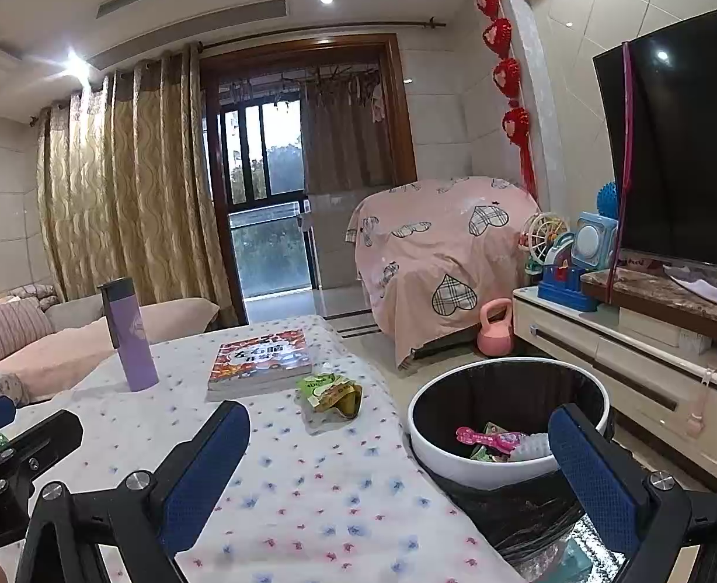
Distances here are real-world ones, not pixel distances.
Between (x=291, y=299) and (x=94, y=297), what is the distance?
2.035m

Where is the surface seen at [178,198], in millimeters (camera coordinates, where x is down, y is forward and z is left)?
(-642, 2215, 1261)

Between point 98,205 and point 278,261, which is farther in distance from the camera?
point 278,261

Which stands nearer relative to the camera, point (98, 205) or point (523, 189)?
point (523, 189)

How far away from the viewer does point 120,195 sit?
2134 millimetres

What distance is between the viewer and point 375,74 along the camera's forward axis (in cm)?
277.1

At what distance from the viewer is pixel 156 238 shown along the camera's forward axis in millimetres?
2255

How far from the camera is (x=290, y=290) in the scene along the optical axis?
4.024 metres

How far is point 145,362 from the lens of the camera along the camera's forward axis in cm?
55.4

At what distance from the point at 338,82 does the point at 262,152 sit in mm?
1220

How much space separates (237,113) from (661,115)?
404.8 centimetres

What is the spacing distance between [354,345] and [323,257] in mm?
1959

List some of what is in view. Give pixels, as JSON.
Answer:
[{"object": "bin", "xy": [505, 460]}]

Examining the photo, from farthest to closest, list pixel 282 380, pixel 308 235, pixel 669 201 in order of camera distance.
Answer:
1. pixel 308 235
2. pixel 669 201
3. pixel 282 380

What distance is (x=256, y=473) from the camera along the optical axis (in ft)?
1.041

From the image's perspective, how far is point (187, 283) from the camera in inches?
91.49

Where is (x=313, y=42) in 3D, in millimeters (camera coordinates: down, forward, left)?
(-1875, 2231, 388)

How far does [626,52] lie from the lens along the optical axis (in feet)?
2.264
